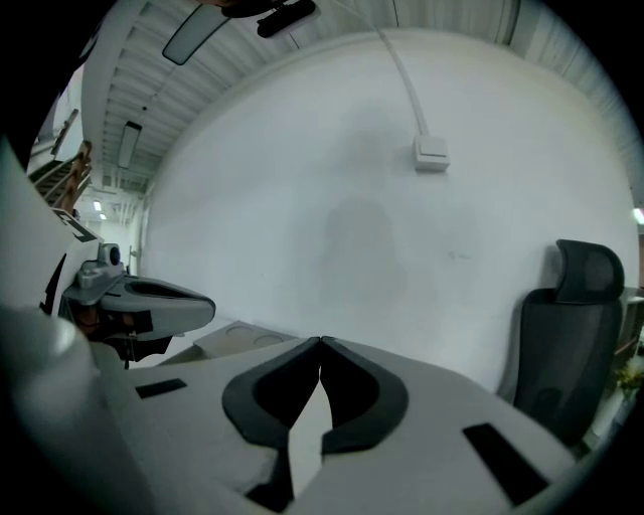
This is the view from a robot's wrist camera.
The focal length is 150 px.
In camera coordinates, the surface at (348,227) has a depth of 40 cm.
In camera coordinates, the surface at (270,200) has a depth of 48 cm.
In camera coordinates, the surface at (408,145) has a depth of 34 cm.
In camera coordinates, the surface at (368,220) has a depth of 38 cm.
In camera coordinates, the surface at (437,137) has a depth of 30 cm.
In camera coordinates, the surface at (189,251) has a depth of 64 cm.
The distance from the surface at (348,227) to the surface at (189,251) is 81 cm.
